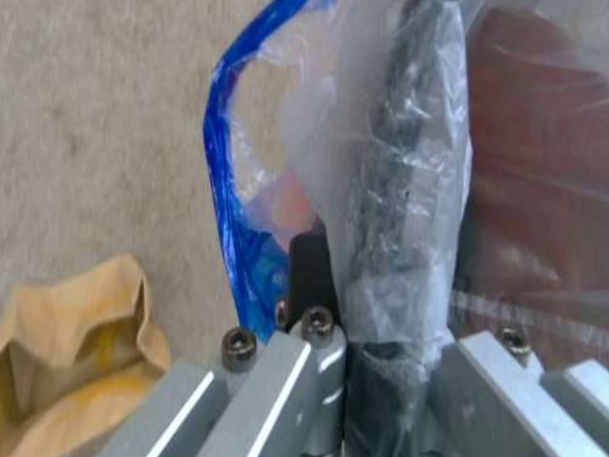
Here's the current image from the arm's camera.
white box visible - false
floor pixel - (69, 83)
